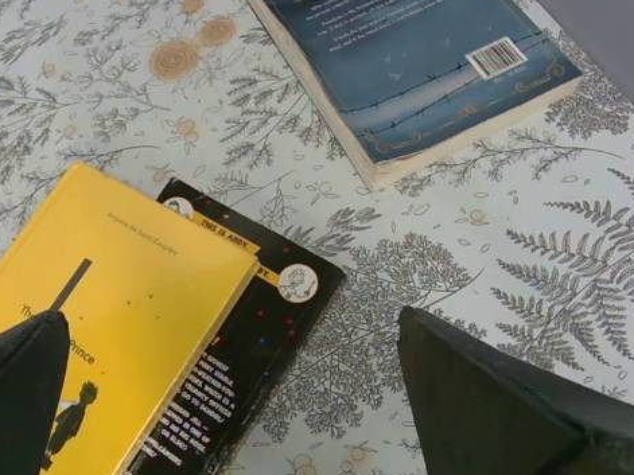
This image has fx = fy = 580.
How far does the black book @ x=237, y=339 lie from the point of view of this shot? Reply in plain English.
The range from the camera to the black book @ x=237, y=339 is 328 mm.
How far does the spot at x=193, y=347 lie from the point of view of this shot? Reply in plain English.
The range from the camera to the spot at x=193, y=347 is 314 mm.
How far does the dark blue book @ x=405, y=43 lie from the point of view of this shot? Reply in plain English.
The range from the camera to the dark blue book @ x=405, y=43 is 398 mm.
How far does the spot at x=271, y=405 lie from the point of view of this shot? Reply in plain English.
The range from the camera to the spot at x=271, y=405 is 332 mm.
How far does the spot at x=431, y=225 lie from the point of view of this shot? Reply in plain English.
The range from the camera to the spot at x=431, y=225 is 368 mm.
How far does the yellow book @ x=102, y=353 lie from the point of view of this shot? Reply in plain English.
The range from the camera to the yellow book @ x=102, y=353 is 317 mm.
